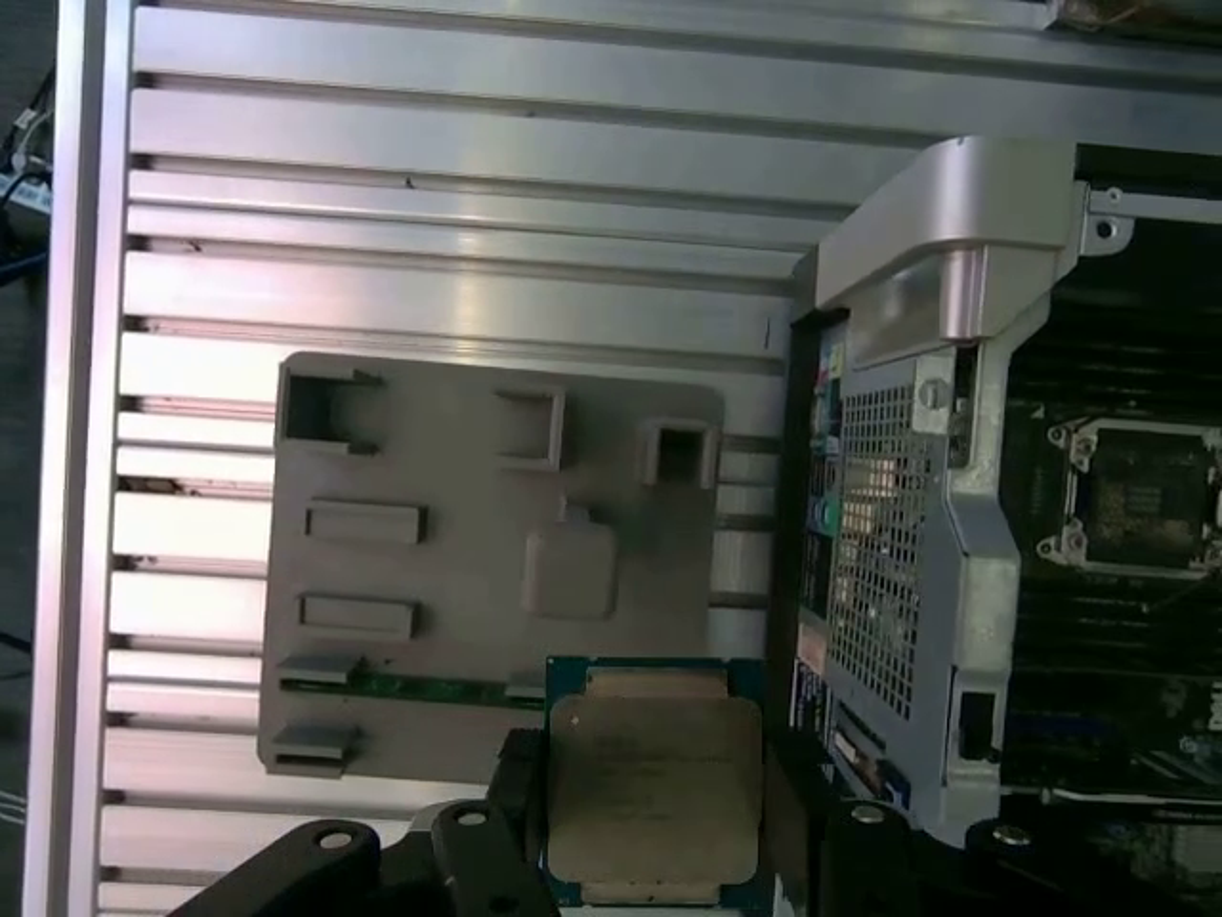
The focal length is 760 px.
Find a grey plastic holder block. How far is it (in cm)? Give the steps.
Position in the image: (482, 520)
Endpoints: (270, 560), (707, 585)
Apparent size = √((707 − 270)² + (585 − 560)²) = 438 px
Actual size ≈ 21.6 cm
Distance = focal length × actual size / apparent size = 760 × 21.6 / 438 = 37.5 cm
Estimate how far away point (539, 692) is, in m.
0.361
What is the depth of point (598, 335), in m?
0.378
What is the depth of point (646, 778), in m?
0.151
